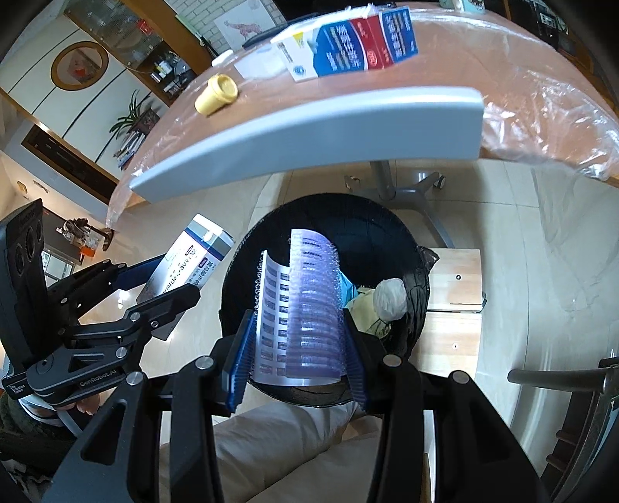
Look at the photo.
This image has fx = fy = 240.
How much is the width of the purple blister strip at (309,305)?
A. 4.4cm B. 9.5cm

A.

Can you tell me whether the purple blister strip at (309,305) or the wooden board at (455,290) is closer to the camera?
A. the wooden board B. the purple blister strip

B.

